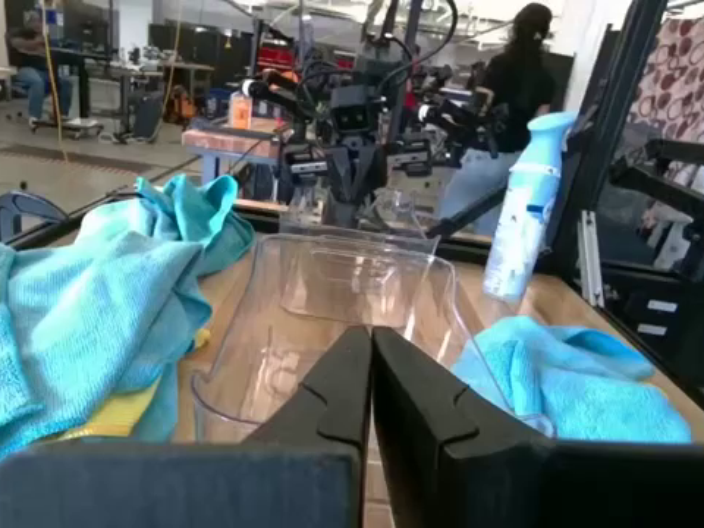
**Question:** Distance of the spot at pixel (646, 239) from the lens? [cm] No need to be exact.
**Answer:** 259

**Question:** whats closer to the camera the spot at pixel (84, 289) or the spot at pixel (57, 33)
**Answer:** spot at pixel (84, 289)

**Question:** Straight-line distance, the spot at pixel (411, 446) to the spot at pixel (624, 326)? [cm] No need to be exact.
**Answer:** 65

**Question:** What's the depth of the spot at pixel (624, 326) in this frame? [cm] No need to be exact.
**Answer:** 62

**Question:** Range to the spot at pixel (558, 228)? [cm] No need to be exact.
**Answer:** 78

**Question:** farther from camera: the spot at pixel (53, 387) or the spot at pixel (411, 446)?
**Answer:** spot at pixel (53, 387)

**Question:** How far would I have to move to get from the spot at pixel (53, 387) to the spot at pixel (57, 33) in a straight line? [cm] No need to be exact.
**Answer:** 510

